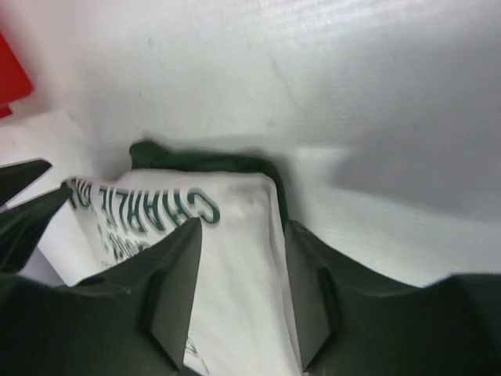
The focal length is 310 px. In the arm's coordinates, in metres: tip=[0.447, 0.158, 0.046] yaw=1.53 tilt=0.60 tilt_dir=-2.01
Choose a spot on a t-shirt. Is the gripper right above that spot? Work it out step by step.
T-shirt: pixel (254, 276)
Where the gripper would land: (255, 211)
Gap right in the picture ≈ 0.003 m
Gap up in the picture ≈ -0.045 m
Picture right, in the arm's axes = (cos(yaw), sin(yaw)) = (cos(1.53), sin(1.53)) = (0.041, 0.999)
Picture up, in the arm's axes = (-sin(yaw), cos(yaw)) = (-0.999, 0.041)
Move = gap right × picture right + gap up × picture up = 0.003 × (0.041, 0.999) + (-0.045) × (-0.999, 0.041) = (0.045, 0.001) m
Goal = tip + move = (0.447, 0.158) + (0.045, 0.001) = (0.492, 0.159) m
Length of the move = √(0.045² + 0.001²) = 0.045 m
Lined up (within 0.02 m)? 0.045 ≥ 0.02, so no
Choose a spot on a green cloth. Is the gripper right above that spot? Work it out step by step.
Green cloth: pixel (149, 154)
Where the gripper would land: (255, 211)
Gap right in the picture ≈ -0.100 m
Gap up in the picture ≈ -0.008 m (as if seen from straight overhead; perspective puts the point's pixel above the landing spot)
Picture right, in the arm's axes = (cos(yaw), sin(yaw)) = (cos(1.53), sin(1.53)) = (0.041, 0.999)
Picture up, in the arm's axes = (-sin(yaw), cos(yaw)) = (-0.999, 0.041)
Move = gap right × picture right + gap up × picture up = -0.100 × (0.041, 0.999) + (-0.008) × (-0.999, 0.041) = (0.004, -0.100) m
Goal = tip + move = (0.447, 0.158) + (0.004, -0.100) = (0.451, 0.058) m
Length of the move = √(0.004² + (-0.100)²) = 0.100 m
Lined up (within 0.02 m)? 0.100 ≥ 0.02, so no
